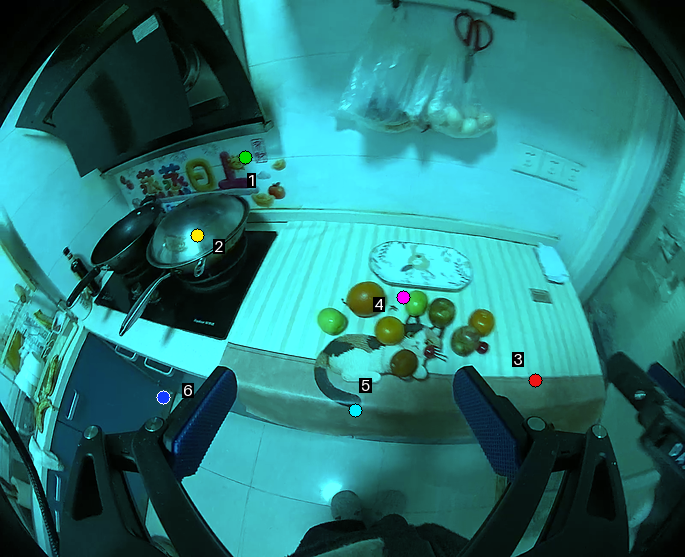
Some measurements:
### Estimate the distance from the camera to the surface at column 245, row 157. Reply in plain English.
That's 682 mm.

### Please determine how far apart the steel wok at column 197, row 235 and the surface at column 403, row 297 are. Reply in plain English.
I get 521 mm.

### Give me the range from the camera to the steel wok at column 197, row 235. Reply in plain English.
About 551 mm from the camera.

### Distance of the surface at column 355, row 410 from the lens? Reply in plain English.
468 mm or so.

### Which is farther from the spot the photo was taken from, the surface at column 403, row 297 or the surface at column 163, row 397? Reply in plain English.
The farther one is the surface at column 163, row 397.

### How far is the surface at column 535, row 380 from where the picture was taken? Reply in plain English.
About 447 mm.

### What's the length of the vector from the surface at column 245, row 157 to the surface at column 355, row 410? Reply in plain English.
About 742 mm, straight-line.

